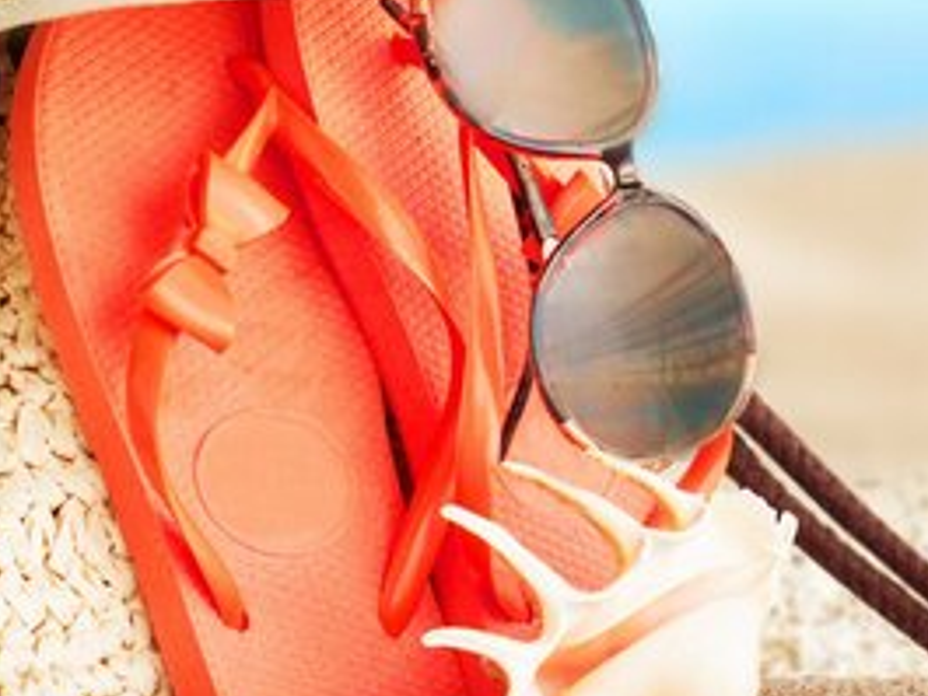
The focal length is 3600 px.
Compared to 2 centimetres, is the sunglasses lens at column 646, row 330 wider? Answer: Yes.
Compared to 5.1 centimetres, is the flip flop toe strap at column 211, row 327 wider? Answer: Yes.
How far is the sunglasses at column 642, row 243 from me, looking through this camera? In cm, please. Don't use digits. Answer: Ninety-four centimetres.
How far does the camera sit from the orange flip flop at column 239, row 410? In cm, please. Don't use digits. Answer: Ninety-three centimetres.
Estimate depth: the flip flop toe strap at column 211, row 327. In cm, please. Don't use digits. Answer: Eighty-nine centimetres.
